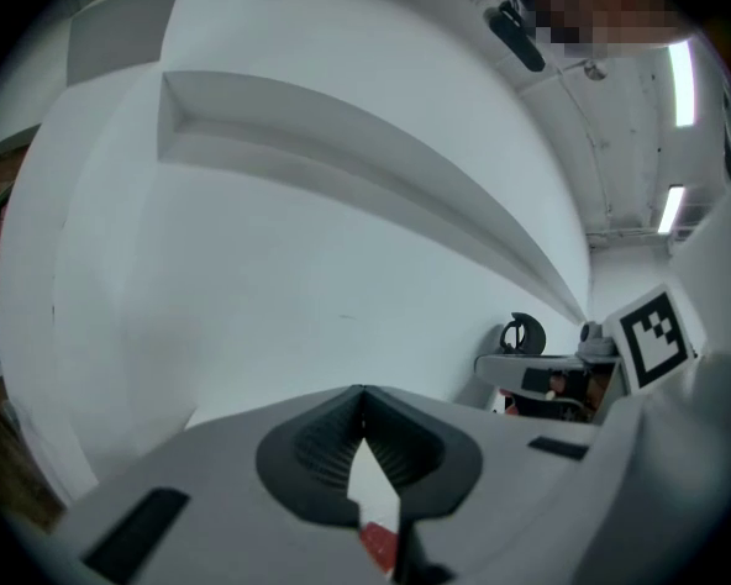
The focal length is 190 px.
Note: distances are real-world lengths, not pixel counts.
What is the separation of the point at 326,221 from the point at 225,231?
0.232 metres

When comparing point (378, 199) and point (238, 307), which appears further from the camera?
point (378, 199)

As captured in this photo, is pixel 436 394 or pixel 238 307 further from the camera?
pixel 436 394

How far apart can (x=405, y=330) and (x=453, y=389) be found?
1.271 feet

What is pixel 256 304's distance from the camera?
0.373 m

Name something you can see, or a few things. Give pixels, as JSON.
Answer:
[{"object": "meat", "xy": [379, 546]}]

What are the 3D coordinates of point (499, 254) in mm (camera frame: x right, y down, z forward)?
(637, -182, 768)

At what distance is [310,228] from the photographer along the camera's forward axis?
0.416 meters

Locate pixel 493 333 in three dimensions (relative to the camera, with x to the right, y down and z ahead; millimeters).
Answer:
(603, 194, 766)

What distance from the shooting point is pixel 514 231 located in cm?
62.8

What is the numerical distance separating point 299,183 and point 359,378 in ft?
1.728

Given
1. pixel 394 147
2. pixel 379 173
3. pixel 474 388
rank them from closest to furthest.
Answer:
pixel 394 147 < pixel 379 173 < pixel 474 388

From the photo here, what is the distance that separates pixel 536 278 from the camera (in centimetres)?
102.0

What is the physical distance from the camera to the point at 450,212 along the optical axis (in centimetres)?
60.9

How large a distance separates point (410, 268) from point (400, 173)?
0.946 ft

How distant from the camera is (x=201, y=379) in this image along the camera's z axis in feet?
1.048

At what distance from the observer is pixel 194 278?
0.314 meters

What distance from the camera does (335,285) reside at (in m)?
0.447
